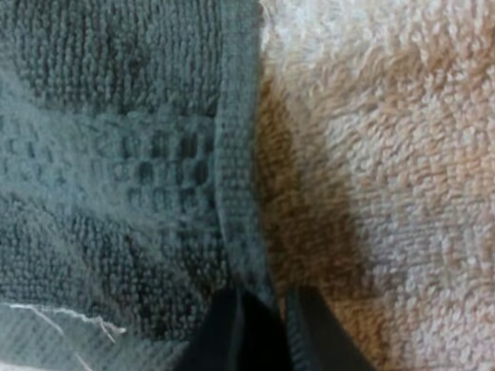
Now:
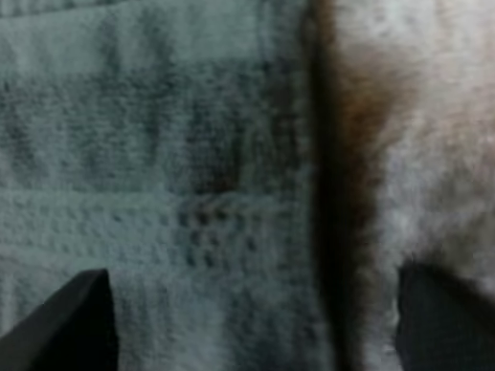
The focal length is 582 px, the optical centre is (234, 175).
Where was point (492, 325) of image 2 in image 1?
on the gripper
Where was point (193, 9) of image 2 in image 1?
out of view
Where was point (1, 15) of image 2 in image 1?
out of view
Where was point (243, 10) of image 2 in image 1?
out of view
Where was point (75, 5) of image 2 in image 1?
out of view
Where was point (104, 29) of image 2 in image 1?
out of view
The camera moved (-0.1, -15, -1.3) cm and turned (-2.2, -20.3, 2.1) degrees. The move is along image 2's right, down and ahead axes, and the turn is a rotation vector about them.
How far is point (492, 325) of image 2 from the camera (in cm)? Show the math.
In image 1: it moves with the camera, so can't triangulate
Estimated depth ≈ 8.0 cm
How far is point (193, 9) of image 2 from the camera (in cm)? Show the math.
In image 1: out of view, so can't triangulate
Estimated depth ≈ 11.8 cm
